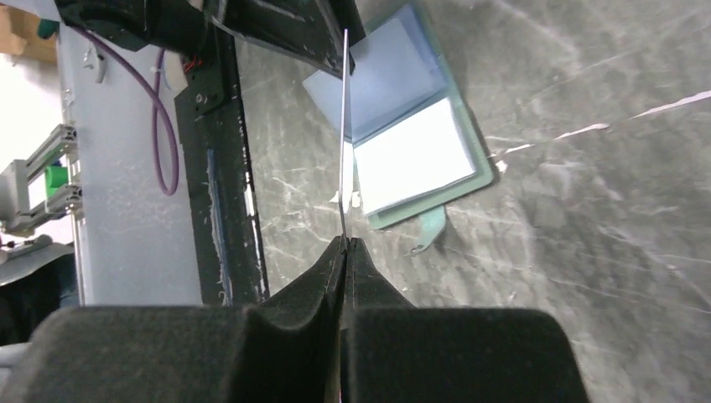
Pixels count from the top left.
<question>Depth ordering question: the spot at (153, 179) in front of the spot at (537, 108) relative to the camera? Reply YES or NO.</question>
<answer>NO</answer>
<question>camera to the spot at (540, 295) longer than camera to the spot at (247, 76)? Reply YES or NO.</question>
<answer>NO</answer>
<question>Who's closer to the camera, the holder at (419, 151) or the spot at (646, 29)?</question>
<answer>the spot at (646, 29)</answer>
<question>Tell me how far into the scene the spot at (477, 78) sits, measured from the camera. No need to be exact. Write numbers in words.</question>
<answer>two hundred fifty-two millimetres</answer>
